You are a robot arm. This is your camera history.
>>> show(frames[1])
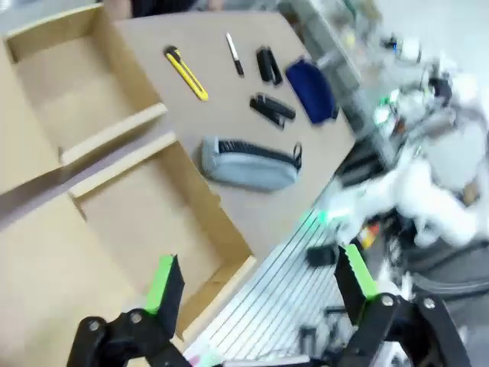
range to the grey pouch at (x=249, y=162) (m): 0.51
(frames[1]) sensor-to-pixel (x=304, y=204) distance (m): 0.71
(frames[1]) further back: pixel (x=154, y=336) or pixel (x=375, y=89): pixel (x=375, y=89)
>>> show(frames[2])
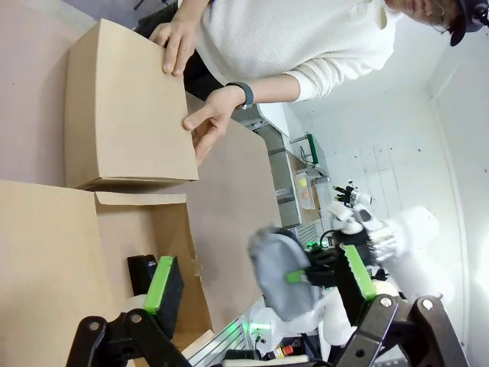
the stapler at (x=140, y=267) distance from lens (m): 0.39
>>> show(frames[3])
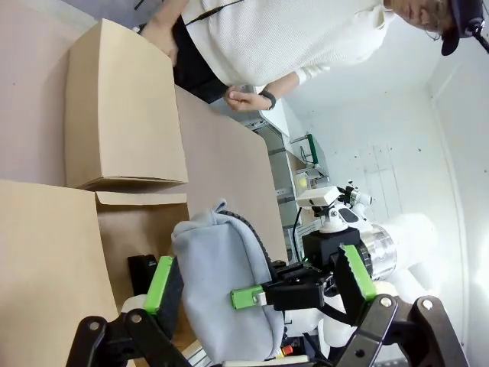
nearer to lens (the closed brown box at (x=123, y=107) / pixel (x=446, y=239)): closed brown box at (x=123, y=107)
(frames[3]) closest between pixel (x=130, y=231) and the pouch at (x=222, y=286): pouch at (x=222, y=286)
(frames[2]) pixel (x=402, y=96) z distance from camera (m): 3.11
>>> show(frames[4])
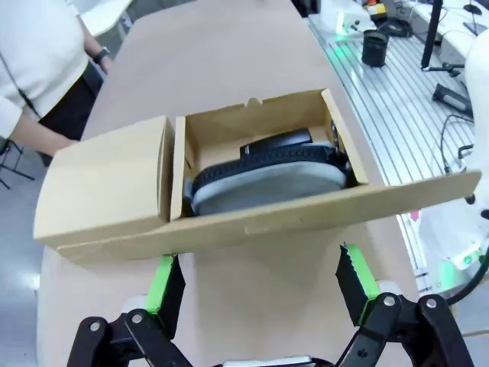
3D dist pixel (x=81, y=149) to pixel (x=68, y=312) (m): 0.28
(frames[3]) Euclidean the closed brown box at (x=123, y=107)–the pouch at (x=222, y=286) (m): 0.26
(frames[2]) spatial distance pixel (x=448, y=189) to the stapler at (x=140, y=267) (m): 3.66
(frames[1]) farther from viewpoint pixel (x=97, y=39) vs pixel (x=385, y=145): pixel (x=385, y=145)
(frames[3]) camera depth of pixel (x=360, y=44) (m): 0.65
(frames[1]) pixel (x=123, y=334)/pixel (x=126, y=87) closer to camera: pixel (x=123, y=334)
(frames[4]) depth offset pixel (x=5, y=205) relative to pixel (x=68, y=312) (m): 1.30
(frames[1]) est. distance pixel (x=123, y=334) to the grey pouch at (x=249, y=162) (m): 0.43
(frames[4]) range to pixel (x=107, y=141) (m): 0.42
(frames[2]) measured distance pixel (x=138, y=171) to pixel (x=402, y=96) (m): 3.74
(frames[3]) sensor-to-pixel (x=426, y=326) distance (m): 0.07
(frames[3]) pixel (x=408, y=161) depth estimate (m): 3.06
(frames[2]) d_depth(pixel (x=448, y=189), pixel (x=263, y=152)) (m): 1.67
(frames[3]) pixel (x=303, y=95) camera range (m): 3.01
